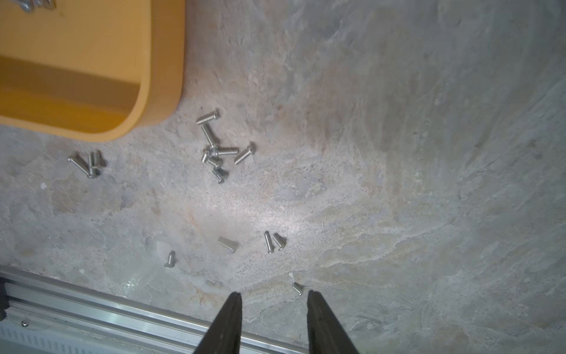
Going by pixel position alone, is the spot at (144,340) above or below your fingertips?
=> below
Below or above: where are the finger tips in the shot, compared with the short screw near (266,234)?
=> below
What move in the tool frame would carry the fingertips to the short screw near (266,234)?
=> left by 1.1 centimetres; down by 5.5 centimetres; forward by 11.5 centimetres
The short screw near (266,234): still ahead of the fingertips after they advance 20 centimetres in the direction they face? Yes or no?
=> no
